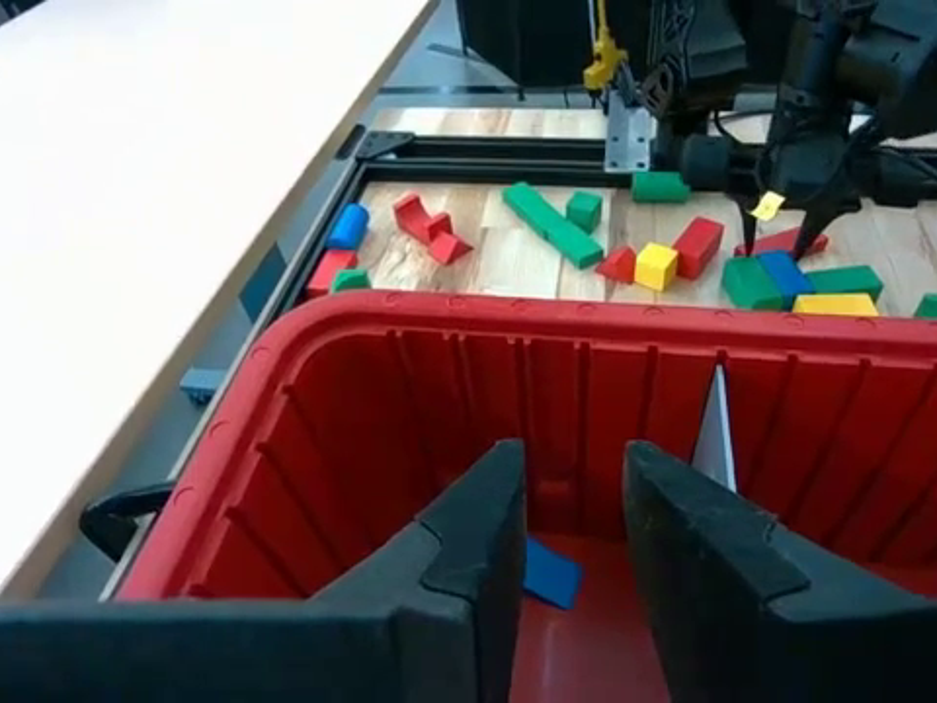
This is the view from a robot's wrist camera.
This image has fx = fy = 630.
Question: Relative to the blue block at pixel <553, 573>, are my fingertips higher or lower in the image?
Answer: higher

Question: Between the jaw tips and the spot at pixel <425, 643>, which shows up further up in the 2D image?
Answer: the jaw tips

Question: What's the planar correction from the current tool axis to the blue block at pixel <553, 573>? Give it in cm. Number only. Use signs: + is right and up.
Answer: 1.2, -21.1

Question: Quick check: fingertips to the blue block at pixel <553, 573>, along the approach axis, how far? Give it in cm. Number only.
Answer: 23.5

